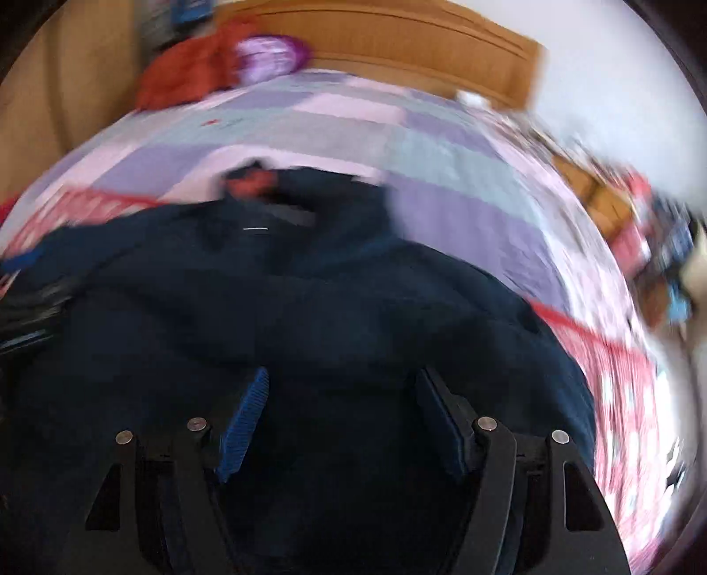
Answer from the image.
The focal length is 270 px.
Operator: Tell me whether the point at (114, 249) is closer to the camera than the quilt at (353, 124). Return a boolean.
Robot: True
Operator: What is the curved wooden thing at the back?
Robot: It is the headboard of a bed.
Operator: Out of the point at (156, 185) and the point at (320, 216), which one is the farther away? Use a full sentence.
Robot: Comparing the point at (320, 216) and the point at (156, 185), the more distant object is the point at (156, 185).
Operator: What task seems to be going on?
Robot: A dark garment is being handled or laid out on a bed.
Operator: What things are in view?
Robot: Dark garment, bed, patchwork bedspread, wooden headboard, orange-red and purple fabric items, gripper fingers, clutter at right
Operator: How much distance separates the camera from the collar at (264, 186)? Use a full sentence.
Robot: The range from the camera to the collar at (264, 186) is 30.2 cm.
